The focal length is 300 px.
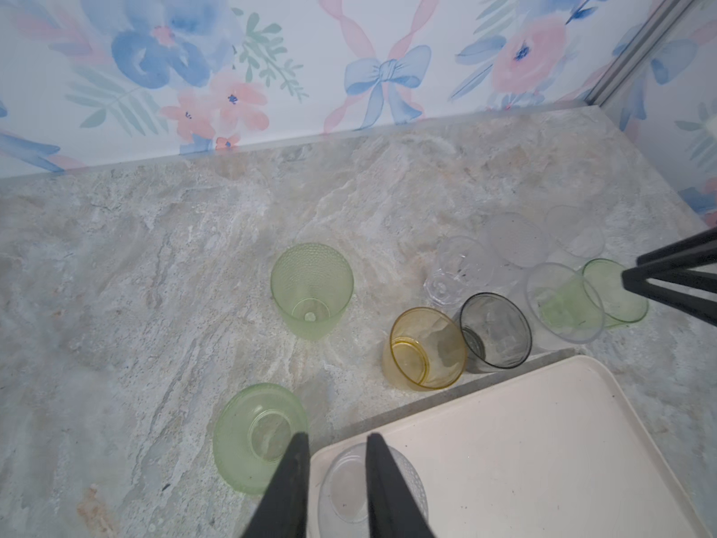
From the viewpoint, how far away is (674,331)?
43.7 centimetres

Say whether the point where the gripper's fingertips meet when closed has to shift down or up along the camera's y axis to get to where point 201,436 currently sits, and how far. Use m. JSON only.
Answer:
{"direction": "down", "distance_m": 0.106}

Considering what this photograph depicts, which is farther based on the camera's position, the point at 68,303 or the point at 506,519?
the point at 68,303

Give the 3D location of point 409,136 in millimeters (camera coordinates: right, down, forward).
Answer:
(88, -215, 538)

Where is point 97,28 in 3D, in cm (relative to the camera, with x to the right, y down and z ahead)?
(-28.8, -24.8, 32.0)

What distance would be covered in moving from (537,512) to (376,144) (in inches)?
19.59

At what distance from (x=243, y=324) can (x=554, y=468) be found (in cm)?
37.2

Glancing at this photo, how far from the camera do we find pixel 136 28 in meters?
0.33

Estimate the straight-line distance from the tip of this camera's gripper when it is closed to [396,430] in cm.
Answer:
25.8

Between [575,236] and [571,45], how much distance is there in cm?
34.1

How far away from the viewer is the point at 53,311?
1.053 ft

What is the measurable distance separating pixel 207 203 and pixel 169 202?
0.05 m

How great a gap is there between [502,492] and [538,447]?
0.06 m

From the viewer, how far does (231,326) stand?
346 mm

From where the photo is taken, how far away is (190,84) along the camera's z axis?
39.8 cm

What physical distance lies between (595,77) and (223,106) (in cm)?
73.9

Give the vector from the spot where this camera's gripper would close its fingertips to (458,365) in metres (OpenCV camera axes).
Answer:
(0.102, 0.035, 0.203)

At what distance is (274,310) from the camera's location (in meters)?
0.36

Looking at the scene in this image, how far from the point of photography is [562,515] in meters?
0.31

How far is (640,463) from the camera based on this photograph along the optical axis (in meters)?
0.35

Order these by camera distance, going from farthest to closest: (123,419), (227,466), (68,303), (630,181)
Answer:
1. (630,181)
2. (68,303)
3. (123,419)
4. (227,466)

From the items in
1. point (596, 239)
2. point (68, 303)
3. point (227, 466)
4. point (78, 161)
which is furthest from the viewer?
point (596, 239)

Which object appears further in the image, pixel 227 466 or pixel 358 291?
pixel 358 291

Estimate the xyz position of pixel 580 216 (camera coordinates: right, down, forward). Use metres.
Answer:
(0.355, -0.078, 0.511)

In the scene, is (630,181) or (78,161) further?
(630,181)

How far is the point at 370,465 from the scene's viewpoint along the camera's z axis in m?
0.08

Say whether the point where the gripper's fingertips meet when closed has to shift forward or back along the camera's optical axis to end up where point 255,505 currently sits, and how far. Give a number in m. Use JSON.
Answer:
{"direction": "forward", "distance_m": 0.183}
